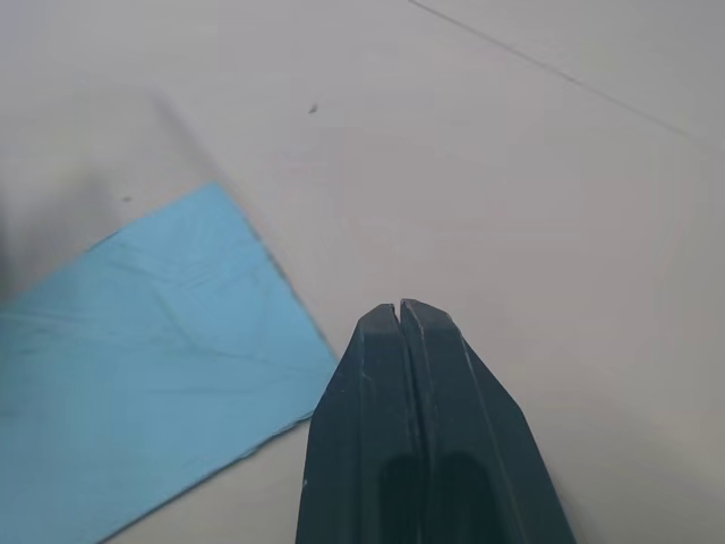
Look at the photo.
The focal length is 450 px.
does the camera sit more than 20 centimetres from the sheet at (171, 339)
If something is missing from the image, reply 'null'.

No

